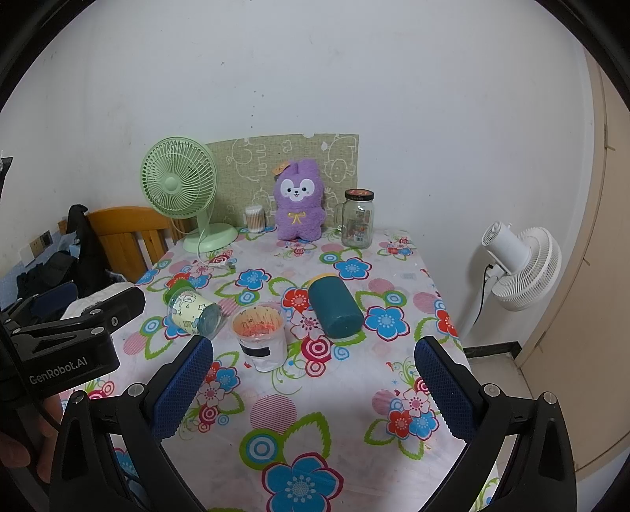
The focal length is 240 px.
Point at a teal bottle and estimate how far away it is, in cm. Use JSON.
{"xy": [333, 309], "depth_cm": 35.4}
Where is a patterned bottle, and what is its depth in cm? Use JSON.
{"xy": [193, 311], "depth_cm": 33.4}
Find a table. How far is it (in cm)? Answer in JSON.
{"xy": [315, 433], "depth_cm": 23.6}
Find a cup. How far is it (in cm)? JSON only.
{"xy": [260, 339], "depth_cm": 27.2}
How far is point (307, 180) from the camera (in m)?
0.61
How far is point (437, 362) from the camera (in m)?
0.09
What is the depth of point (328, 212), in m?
0.72
